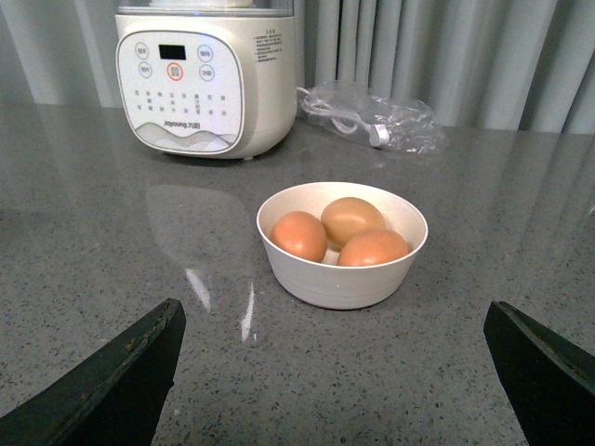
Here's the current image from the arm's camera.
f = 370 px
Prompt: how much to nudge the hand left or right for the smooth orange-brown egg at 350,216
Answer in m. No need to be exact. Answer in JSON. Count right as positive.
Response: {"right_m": 0.03}

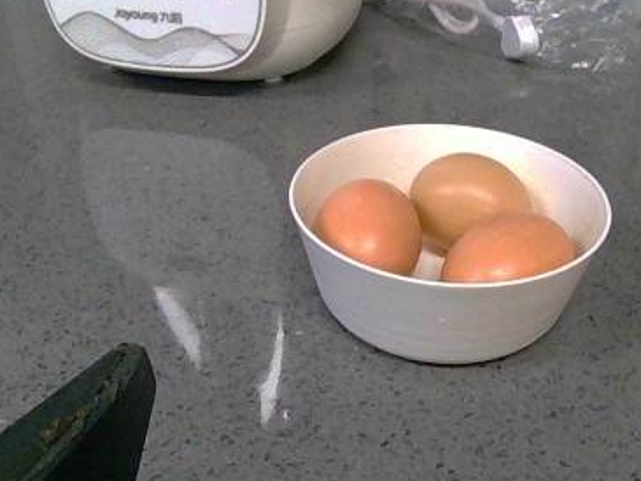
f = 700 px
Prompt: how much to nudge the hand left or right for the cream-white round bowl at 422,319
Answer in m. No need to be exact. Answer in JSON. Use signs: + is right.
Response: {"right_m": 0.01}

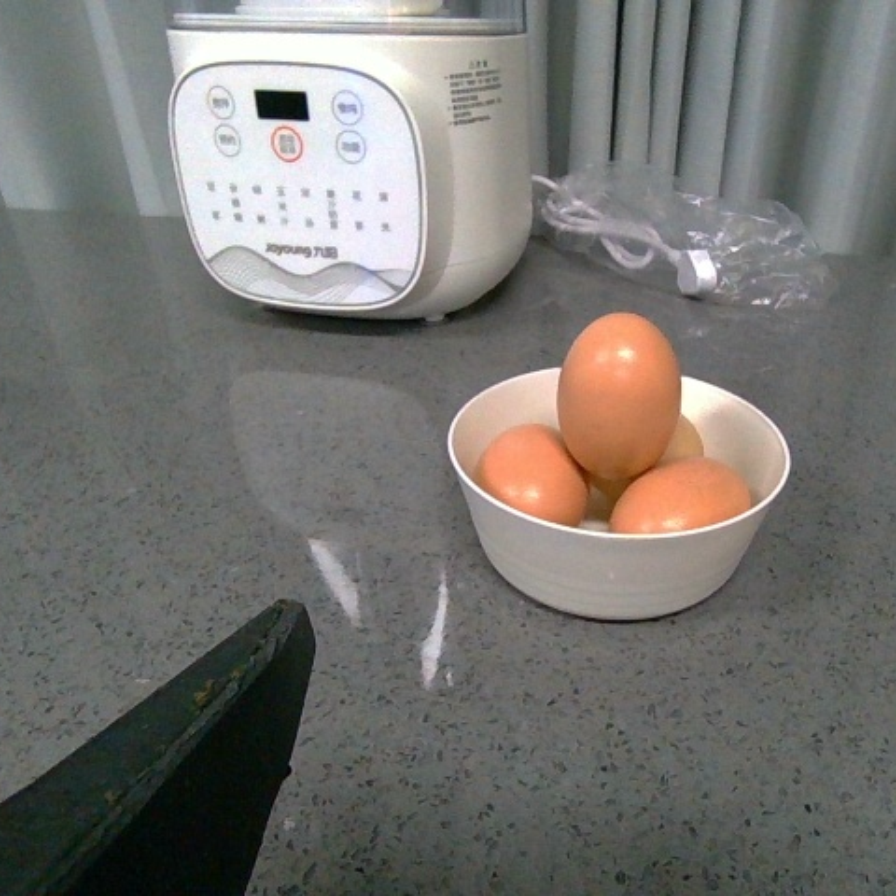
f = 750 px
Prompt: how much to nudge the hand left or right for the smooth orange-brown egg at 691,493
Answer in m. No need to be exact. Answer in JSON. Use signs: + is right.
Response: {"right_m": 0.04}

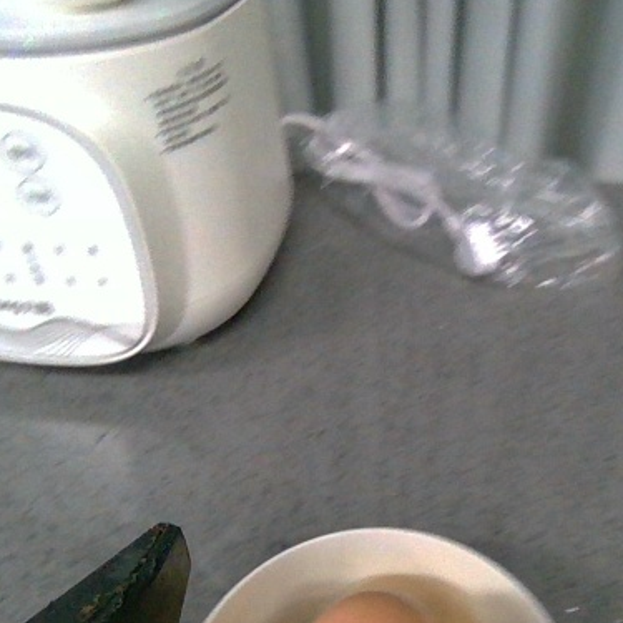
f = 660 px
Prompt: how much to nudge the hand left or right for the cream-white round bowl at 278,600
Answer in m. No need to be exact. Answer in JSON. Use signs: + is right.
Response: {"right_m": -0.05}

